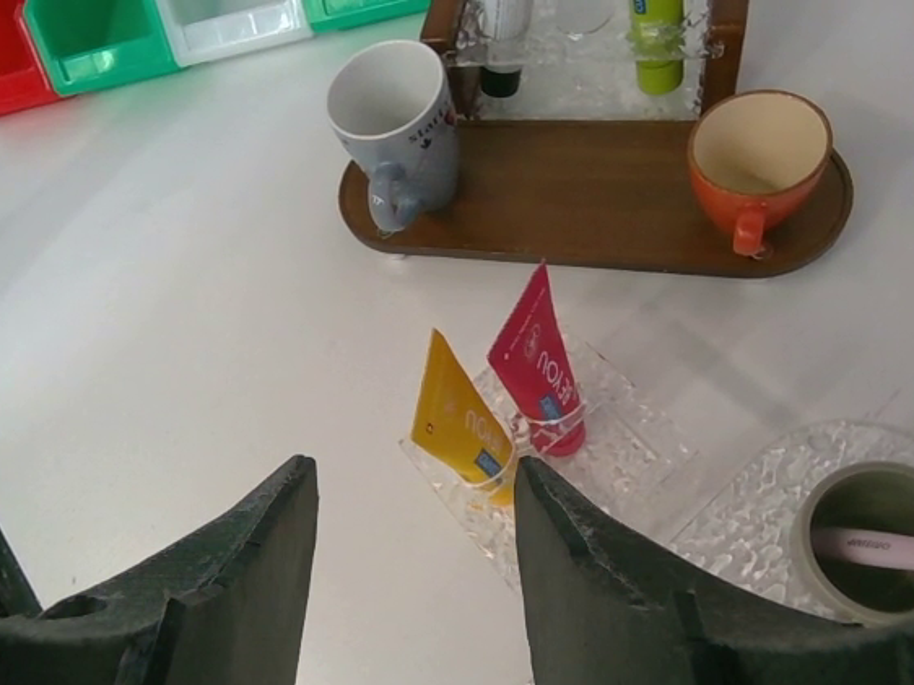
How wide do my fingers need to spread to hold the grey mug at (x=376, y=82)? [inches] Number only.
2.4
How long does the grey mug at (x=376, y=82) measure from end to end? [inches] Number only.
3.8
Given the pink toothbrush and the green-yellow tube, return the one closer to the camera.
pink toothbrush
